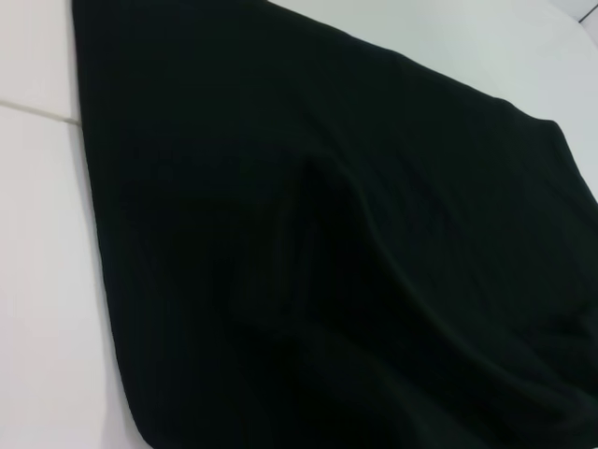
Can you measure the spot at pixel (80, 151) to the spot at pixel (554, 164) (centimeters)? roughly 47.2 cm
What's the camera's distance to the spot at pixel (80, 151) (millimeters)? roughly 272 mm
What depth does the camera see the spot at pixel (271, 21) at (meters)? roughly 0.430 m
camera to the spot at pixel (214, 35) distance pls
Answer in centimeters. roughly 37.9 cm
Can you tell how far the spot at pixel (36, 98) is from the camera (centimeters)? roughly 27.5 cm
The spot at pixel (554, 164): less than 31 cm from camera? no
